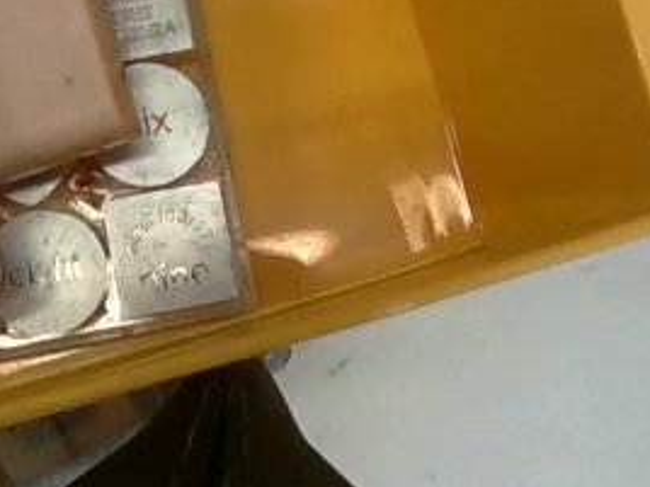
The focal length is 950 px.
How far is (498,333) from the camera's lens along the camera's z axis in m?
0.268

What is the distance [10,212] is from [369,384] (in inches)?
5.38

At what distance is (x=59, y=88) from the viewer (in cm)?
13.9

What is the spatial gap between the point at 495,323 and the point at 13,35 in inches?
6.64

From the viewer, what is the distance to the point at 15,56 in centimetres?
13.9

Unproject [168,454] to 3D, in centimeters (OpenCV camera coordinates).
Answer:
(-1.7, 2.3, 10.3)

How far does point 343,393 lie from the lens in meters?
0.263

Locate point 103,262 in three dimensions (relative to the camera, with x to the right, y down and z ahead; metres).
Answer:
(-0.036, 0.003, 0.153)

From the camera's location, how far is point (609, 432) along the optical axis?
27.0cm

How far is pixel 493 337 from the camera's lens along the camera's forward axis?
0.880 ft

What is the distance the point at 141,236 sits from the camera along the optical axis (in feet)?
0.505

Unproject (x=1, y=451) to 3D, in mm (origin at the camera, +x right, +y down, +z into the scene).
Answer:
(-86, 56, 247)

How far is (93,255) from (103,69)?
0.102 ft

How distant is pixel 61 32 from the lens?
0.456 ft

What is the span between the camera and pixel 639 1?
0.119 m
